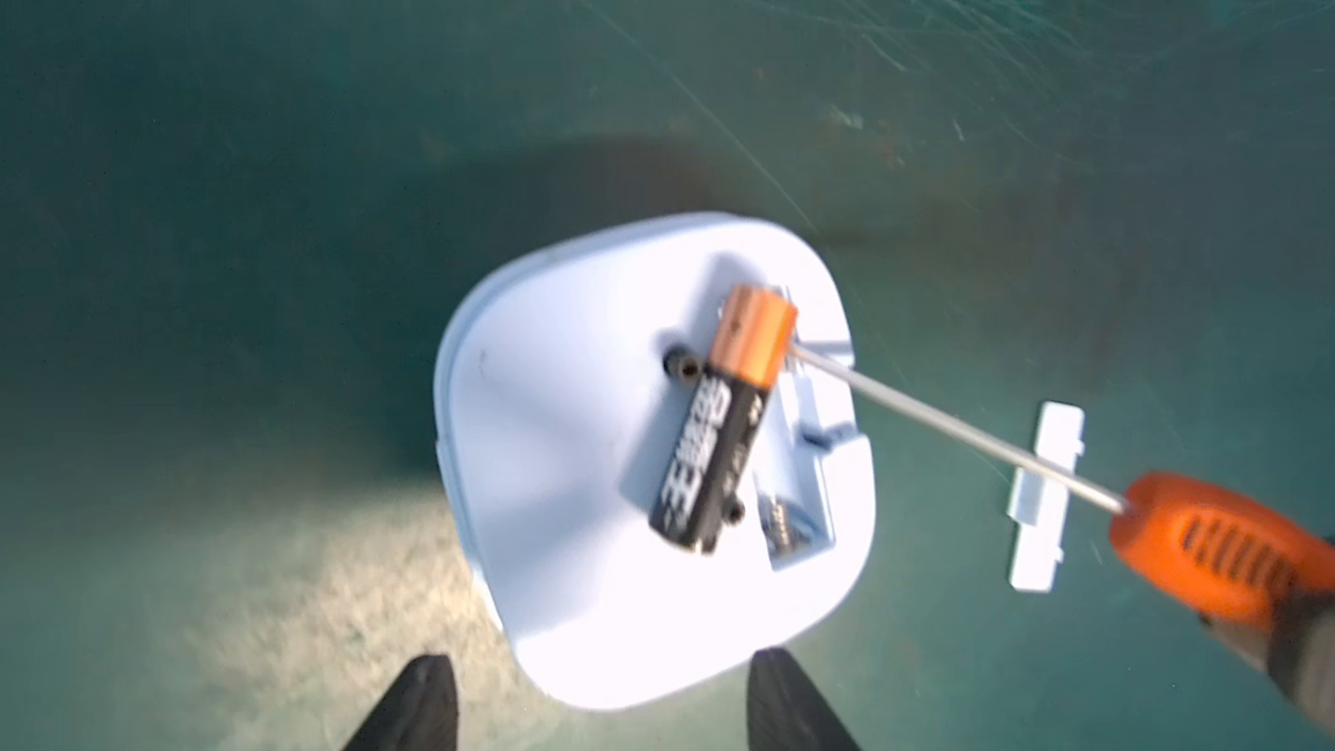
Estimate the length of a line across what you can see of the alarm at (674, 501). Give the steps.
Actual span ≈ 9.2 cm
Edge pixels: (594, 232), (724, 670)
Span in the image = √((724 - 594)² + (670 - 232)²) = 457 px
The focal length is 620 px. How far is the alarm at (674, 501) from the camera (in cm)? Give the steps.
Distance from the camera = focal length × actual span / span in the image = 620 × 9.2 / 457 = 12.5 cm
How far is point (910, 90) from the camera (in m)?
0.18
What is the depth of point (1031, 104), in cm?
19.2
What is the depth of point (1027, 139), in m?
0.19
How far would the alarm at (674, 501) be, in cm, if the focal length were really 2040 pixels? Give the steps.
Distance from the camera = focal length × actual span / span in the image = 2040 × 9.2 / 457 = 41.1 cm
